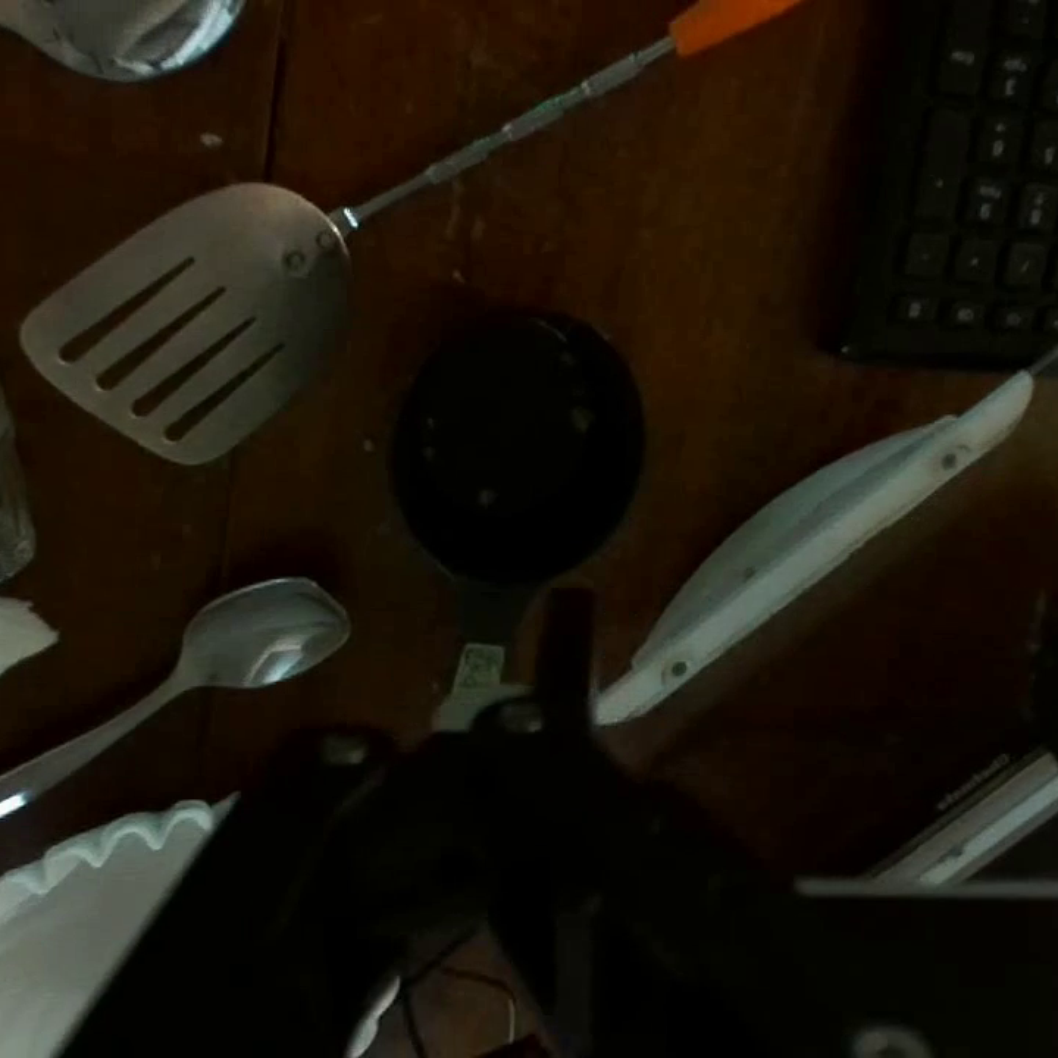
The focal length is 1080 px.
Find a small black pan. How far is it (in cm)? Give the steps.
Position in the image: (517, 447)
Endpoints: (466, 318), (567, 572)
Span in pixels = sqrt((567 - 466)^2 + (572 - 318)^2) = 273 px
Real span ≈ 9.0 cm
Distance from the camera = focal length * real span / span in pixels = 1080 * 9.0 / 273 = 35.6 cm
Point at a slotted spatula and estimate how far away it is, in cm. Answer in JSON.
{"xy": [194, 318], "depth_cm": 32.6}
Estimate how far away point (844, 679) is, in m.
0.45
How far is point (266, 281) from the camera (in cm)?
32.7
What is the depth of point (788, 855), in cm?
48.2
